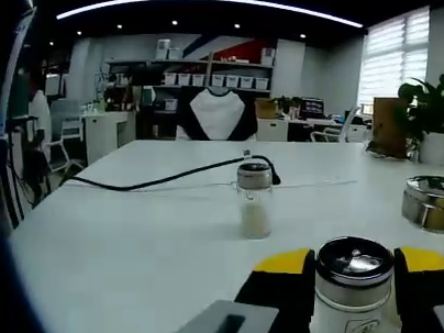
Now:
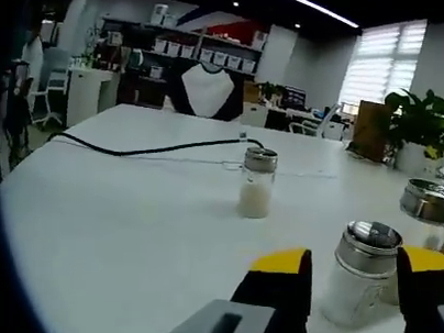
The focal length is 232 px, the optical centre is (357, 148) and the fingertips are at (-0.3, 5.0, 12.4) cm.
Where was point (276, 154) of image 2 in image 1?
[267, 168]
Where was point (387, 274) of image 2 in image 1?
[380, 302]
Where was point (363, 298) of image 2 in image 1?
[352, 331]
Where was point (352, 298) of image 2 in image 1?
out of view
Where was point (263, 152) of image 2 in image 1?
[255, 167]
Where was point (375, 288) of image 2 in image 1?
[365, 321]
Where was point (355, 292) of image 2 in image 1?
[344, 327]
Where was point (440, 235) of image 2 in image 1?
out of view
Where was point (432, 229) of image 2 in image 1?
out of view
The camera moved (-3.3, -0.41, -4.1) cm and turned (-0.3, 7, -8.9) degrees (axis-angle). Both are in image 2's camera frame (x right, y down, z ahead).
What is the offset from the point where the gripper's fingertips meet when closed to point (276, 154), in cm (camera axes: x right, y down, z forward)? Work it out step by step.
Same point in image 1: (267, 168)
Lens distortion: small
Corrected for the turn = (267, 168) rotated by (0.3, -7, 8.9) degrees = (231, 151)
Disparity in x = 231 - 276 = -45 px
Pixels from centre = 231 - 357 = -126 px
Depth = (focal length · move right - pixels from centre · move ahead) / disparity = (232 · (-3.3) - (-126) · (-4.1)) / (-45) = (-765.6 - 516.6) / (-45) = -1282.2 / (-45) = 28.5 cm
Right of the camera ≈ -10.4 cm
Down from the camera ≈ 0.9 cm
Offset = (right, down, depth) - fingertips = (-10.4, 0.9, 28.5) - (-0.3, 5.0, 12.4) = (-10.1, -4.1, 16.1) cm
Between the fingers? no
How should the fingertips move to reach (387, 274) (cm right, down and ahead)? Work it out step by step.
Same point in image 1: (380, 302)
Lens distortion: noticeable, but triangulation still works here
Corrected for the turn = (380, 302) rotated by (0.3, -7, 8.9) degrees = (328, 300)
Disparity in x = 328 - 387 = -59 px
Pixels from centre = 328 - 357 = -29 px
Depth = (focal length · move right - pixels from centre · move ahead) / disparity = (232 · (-3.3) - (-29) · (-4.1)) / (-59) = (-765.6 - 118.9) / (-59) = -884.5 / (-59) = 15.0 cm
Right of the camera ≈ 2.2 cm
Down from the camera ≈ 9.2 cm
Offset = (right, down, depth) - fingertips = (2.2, 9.2, 15.0) - (-0.3, 5.0, 12.4) = (2.5, 4.2, 2.6) cm
Between the fingers? no
